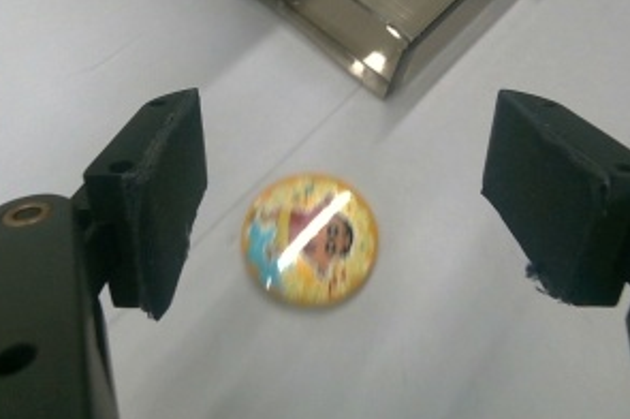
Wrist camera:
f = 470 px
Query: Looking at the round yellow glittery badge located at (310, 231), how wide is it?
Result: 1.7 in
